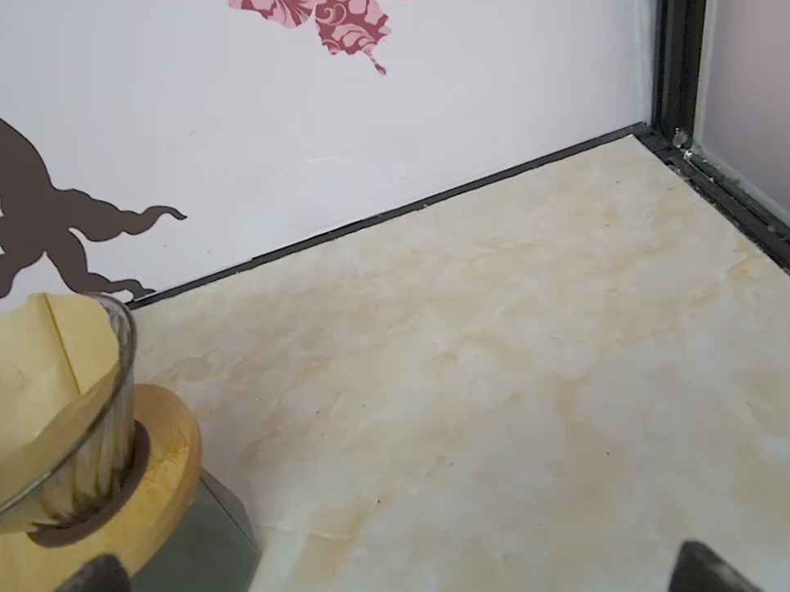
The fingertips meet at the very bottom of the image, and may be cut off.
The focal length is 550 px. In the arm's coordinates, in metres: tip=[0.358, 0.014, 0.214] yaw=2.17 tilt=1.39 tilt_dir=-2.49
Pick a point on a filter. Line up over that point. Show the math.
Filter: at (6, 425)
Spot straight below the gripper: below the picture
Offset right in the picture ≈ -0.192 m
Offset up in the picture ≈ 0.109 m
Picture right, in the arm's axes = (cos(yaw), sin(yaw)) = (cos(2.17), sin(2.17)) = (-0.564, 0.826)
Picture up, in the arm's axes = (-sin(yaw), cos(yaw)) = (-0.826, -0.564)
Move = offset right · picture right + offset up · picture up = -0.192 · (-0.564, 0.826) + 0.109 · (-0.826, -0.564) = (0.018, -0.220) m
Goal = tip + move = (0.358, 0.014) + (0.018, -0.220) = (0.376, -0.206) m
Length of the move = √(0.018² + (-0.220)²) = 0.221 m
Lined up before moving (within 0.02 m)? 0.221 ≥ 0.02, so no
